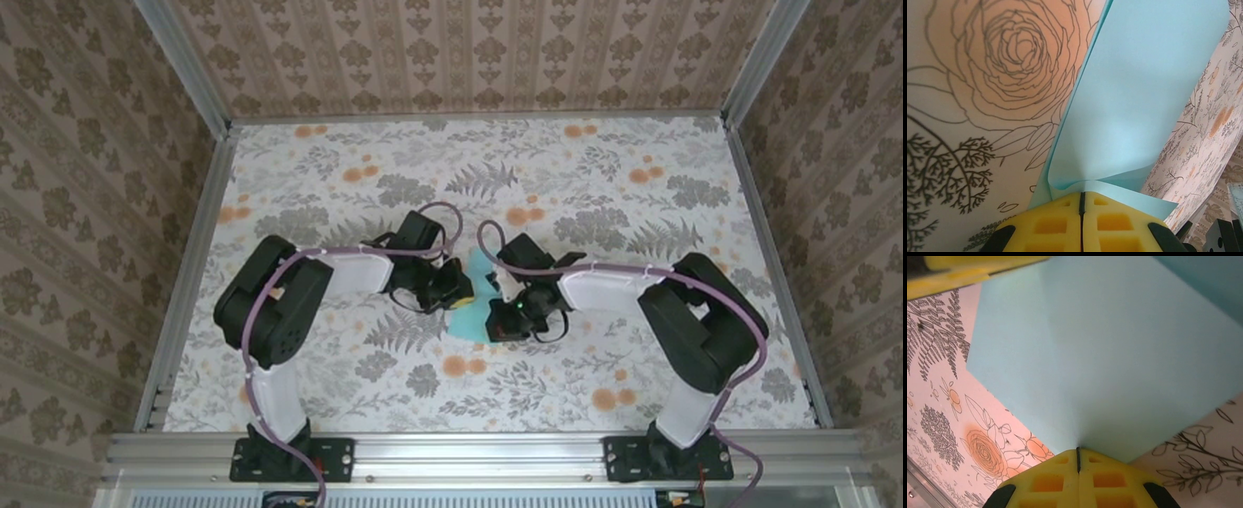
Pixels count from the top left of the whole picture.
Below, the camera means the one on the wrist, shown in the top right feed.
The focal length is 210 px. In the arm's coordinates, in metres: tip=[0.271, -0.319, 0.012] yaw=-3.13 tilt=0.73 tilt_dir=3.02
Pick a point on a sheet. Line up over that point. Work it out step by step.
Sheet: pixel (1143, 94)
Spot straight below the gripper: (1078, 199)
Gap right in the image ≈ 0.041 m
Gap up in the image ≈ 0.040 m
Image right, in the arm's axes = (cos(yaw), sin(yaw)) = (cos(-3.13), sin(-3.13)) = (-1.000, -0.012)
Image up, in the arm's axes = (-sin(yaw), cos(yaw)) = (0.012, -1.000)
Move = gap right · image right + gap up · image up = 0.041 · (-1.000, -0.012) + 0.040 · (0.012, -1.000) = (-0.041, -0.040) m
Goal = tip + move = (0.271, -0.319) + (-0.041, -0.040) = (0.230, -0.359) m
Length of the move = √((-0.041)² + (-0.040)²) = 0.057 m
Lined up before the move (within 0.02 m)? 0.057 ≥ 0.02, so no
